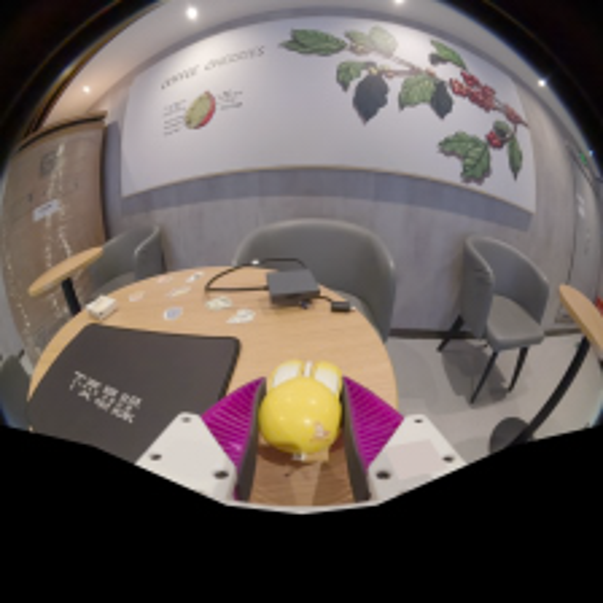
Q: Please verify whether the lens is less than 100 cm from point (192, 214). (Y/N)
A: N
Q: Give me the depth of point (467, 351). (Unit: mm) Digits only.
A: 1385
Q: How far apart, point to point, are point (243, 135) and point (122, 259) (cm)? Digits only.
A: 128.6
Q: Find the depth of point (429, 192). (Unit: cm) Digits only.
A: 107.0
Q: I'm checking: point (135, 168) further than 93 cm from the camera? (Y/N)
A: Y
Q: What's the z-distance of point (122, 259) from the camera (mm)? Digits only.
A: 1415
